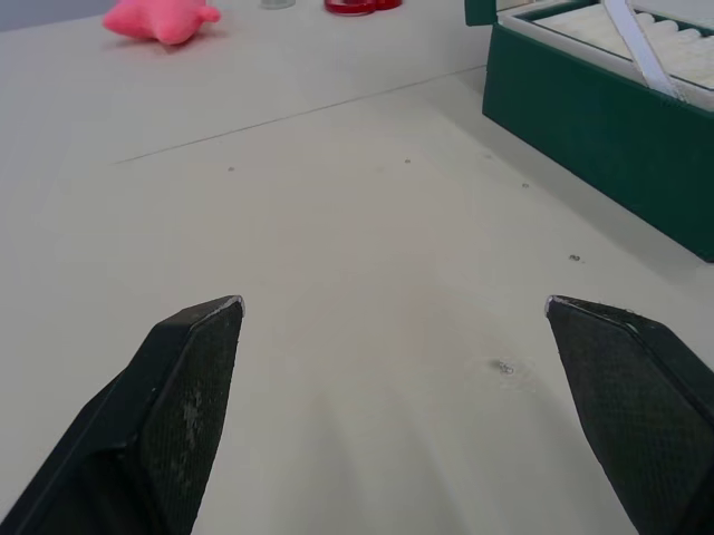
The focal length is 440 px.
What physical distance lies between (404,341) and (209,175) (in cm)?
17.4

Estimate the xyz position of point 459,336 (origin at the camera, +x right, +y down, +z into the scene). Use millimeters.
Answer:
(41, 28, 176)

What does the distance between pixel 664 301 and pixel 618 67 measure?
11.2 centimetres

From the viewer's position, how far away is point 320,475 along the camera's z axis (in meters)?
0.141

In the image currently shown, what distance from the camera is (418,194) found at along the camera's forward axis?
0.246 m

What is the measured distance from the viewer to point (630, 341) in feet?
0.233

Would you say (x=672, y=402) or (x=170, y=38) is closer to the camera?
(x=672, y=402)

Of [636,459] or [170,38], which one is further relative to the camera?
[170,38]

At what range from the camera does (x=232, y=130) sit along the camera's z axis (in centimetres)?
31.9

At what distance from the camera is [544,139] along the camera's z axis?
258 mm

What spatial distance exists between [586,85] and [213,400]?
0.231 metres

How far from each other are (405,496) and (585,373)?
0.077 metres

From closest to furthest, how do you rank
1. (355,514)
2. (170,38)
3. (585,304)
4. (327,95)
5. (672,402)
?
(672,402) < (585,304) < (355,514) < (327,95) < (170,38)

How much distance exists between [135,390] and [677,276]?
213 mm

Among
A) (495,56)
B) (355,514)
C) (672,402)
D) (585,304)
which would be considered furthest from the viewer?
(495,56)

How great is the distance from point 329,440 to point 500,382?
65mm

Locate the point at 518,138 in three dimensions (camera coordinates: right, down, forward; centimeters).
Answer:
(10.3, -8.1, 28.0)

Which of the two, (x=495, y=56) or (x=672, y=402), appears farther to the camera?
(x=495, y=56)

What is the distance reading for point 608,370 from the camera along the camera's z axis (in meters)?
0.077

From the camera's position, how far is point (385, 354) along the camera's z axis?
17.2 cm

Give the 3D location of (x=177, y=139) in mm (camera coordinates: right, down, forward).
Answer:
(-130, -91, 316)

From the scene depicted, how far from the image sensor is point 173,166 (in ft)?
0.949

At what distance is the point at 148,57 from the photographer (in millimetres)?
446
